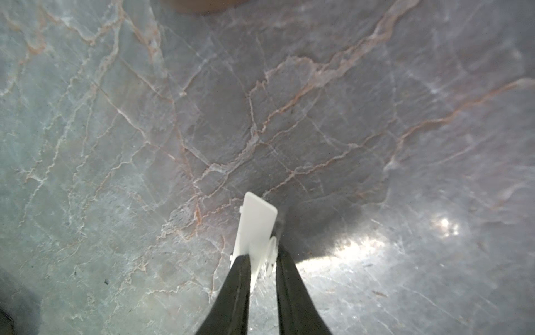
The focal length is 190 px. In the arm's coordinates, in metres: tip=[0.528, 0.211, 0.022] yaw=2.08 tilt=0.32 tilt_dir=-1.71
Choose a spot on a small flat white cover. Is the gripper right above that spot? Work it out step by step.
Small flat white cover: pixel (256, 223)
Going straight down, the gripper lands at: (266, 262)
Error right in the image ≈ -0.006 m
Error up in the image ≈ 0.020 m
Image right, in the arm's axes = (cos(yaw), sin(yaw)) = (cos(2.08), sin(2.08)) = (-0.487, 0.873)
Image up, in the arm's axes = (-sin(yaw), cos(yaw)) = (-0.873, -0.487)
Move = error right × image right + error up × image up = -0.006 × (-0.487, 0.873) + 0.020 × (-0.873, -0.487) = (-0.015, -0.015) m
Target = tip + move = (0.528, 0.211) + (-0.015, -0.015) = (0.513, 0.196) m
Distance to move = √((-0.015)² + (-0.015)²) = 0.021 m
Lined up (within 0.02 m)? 0.021 ≥ 0.02, so no
